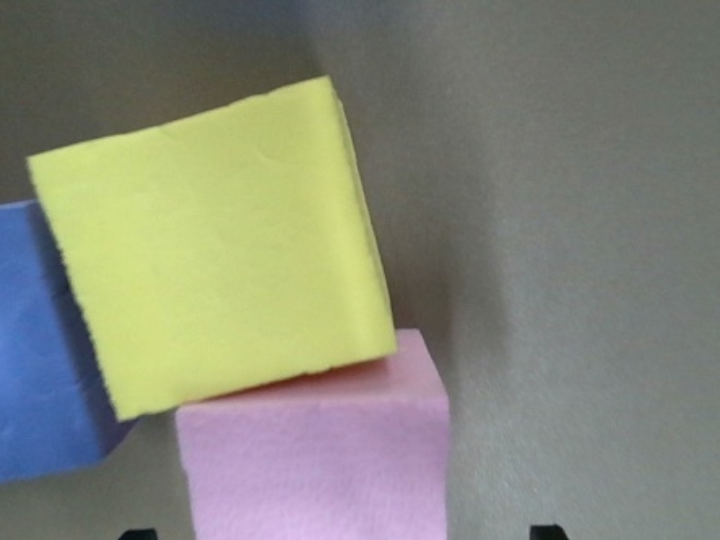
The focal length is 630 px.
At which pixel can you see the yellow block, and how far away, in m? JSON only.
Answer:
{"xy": [213, 261], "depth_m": 0.133}

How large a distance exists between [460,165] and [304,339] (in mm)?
81

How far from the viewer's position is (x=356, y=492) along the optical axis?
5.14 inches

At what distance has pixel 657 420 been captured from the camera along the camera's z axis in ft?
0.66

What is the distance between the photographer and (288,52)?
0.600 feet

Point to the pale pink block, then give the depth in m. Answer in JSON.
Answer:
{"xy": [319, 516], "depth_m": 0.131}

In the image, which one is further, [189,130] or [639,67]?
[639,67]

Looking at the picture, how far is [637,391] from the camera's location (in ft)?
0.65

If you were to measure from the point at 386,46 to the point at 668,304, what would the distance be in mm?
118

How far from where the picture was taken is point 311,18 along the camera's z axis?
7.15 inches

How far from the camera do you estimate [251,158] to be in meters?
0.13

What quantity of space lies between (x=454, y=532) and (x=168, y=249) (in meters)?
0.14

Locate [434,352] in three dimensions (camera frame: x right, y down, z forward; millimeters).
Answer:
(24, 26, 196)

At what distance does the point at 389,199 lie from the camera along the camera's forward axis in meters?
0.19

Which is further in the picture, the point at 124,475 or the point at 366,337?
the point at 124,475

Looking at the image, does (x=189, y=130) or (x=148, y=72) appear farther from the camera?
(x=148, y=72)

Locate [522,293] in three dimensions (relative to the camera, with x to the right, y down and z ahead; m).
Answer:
(0.051, 0.007, 0.194)

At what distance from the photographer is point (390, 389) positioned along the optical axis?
132 mm

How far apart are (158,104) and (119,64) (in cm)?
1.5
